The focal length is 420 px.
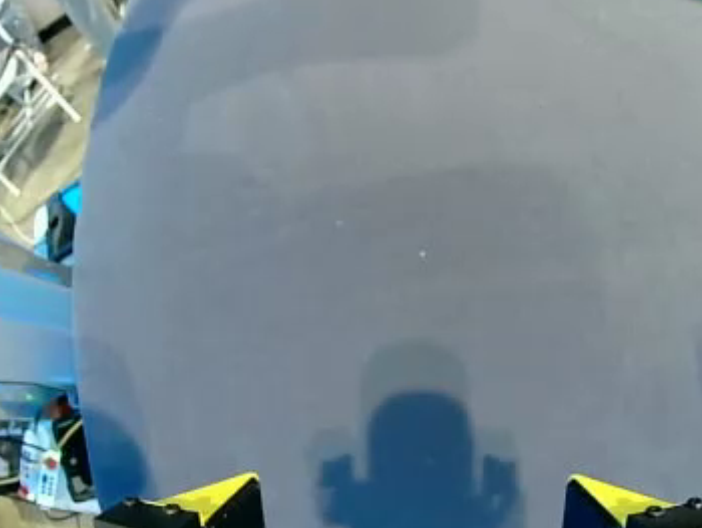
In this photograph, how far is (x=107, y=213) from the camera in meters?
0.343

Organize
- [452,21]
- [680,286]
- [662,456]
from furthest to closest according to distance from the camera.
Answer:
[452,21] → [680,286] → [662,456]

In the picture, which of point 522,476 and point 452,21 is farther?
point 452,21

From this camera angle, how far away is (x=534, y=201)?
0.282 m

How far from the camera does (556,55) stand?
1.040 feet

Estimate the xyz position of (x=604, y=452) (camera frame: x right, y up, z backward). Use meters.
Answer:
(0.170, -0.124, -0.226)

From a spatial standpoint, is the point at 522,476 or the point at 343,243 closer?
the point at 522,476

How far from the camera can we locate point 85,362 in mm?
307

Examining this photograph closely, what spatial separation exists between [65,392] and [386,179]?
795 mm

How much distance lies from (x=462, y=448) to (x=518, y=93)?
0.278 meters

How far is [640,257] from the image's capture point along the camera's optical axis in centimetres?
25.8

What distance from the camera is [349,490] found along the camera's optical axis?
249 mm

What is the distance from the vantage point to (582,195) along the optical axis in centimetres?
27.8

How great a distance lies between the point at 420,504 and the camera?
239 millimetres

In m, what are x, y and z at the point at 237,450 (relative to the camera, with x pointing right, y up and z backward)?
(-0.083, -0.126, -0.267)

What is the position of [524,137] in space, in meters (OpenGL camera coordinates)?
(0.129, 0.102, -0.297)

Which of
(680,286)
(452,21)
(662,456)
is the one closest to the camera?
(662,456)

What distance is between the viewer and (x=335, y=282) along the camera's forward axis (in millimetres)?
288

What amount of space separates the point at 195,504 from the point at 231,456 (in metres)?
0.205

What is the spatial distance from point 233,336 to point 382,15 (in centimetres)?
31.4

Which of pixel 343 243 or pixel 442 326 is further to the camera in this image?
pixel 343 243

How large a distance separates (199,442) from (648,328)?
13.24 inches

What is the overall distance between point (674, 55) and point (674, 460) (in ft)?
1.291
